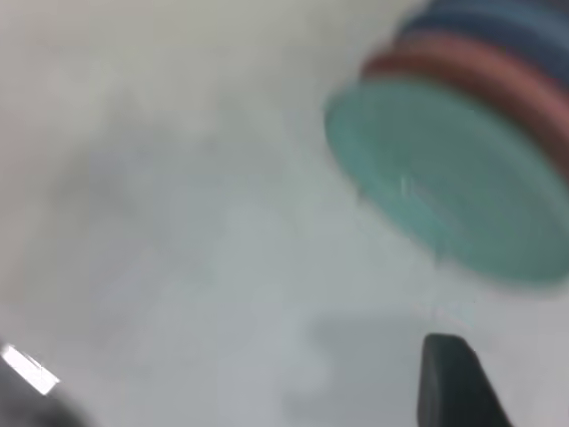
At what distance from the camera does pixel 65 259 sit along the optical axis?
503 millimetres

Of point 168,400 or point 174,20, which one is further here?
point 174,20

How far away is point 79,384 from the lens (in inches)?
19.09

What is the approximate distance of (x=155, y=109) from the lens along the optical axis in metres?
0.528

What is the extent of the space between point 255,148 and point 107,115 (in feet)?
0.430

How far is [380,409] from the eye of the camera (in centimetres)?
48.2

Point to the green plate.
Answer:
[451,177]

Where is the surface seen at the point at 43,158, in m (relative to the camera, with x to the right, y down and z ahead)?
(-0.205, -0.046, 0.520)

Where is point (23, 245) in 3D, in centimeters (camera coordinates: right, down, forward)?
(-21.6, 2.6, 50.6)

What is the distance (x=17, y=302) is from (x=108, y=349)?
0.085 metres

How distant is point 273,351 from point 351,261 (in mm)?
97

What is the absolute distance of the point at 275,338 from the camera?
0.491 metres

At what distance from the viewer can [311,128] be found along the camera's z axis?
0.525 metres

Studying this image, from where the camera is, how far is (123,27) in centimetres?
54.3

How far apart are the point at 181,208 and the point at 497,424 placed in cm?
43.7

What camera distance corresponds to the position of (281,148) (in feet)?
1.710

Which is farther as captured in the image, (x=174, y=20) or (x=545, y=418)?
(x=174, y=20)
